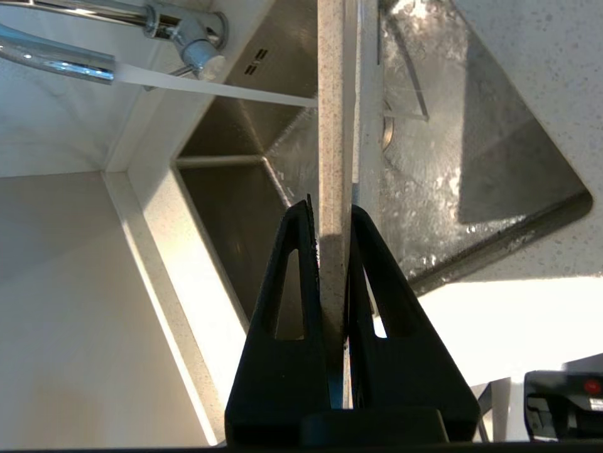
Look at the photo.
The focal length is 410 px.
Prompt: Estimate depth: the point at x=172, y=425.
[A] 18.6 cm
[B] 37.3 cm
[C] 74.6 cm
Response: C

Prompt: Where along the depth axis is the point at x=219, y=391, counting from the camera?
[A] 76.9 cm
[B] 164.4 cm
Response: A

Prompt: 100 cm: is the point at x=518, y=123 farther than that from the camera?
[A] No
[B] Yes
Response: A

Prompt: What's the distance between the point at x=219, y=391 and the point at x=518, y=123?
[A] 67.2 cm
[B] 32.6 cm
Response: A

